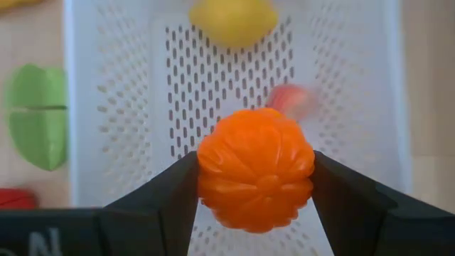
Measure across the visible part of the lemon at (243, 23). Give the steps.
True size ≈ 6.2 cm
Opposite edges: (193, 23), (276, 23)
Apparent size = 276 - 193 = 83 px
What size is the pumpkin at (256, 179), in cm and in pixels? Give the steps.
True size ≈ 5.2 cm
Opposite edges: (255, 110), (257, 233)
Apparent size = √((257 - 255)² + (233 - 110)²) = 123 px
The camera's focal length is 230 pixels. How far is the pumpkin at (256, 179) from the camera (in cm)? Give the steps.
Distance from the camera = focal length · true size / apparent size = 230 · 5.2 / 123 = 9.7 cm
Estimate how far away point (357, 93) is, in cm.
13.8
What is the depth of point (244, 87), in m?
0.194
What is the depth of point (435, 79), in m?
0.192
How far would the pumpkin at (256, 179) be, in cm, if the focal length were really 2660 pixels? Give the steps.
Distance from the camera = focal length · true size / apparent size = 2660 · 5.2 / 123 = 112.5 cm
